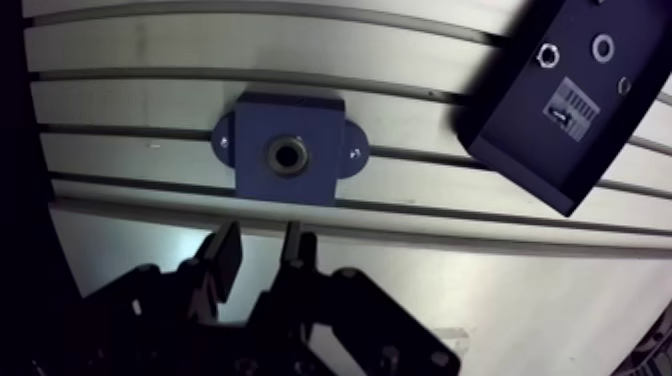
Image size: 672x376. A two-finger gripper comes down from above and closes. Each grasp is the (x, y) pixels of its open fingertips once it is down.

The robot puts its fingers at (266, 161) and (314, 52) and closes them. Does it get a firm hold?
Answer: No

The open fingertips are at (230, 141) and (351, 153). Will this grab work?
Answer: Yes

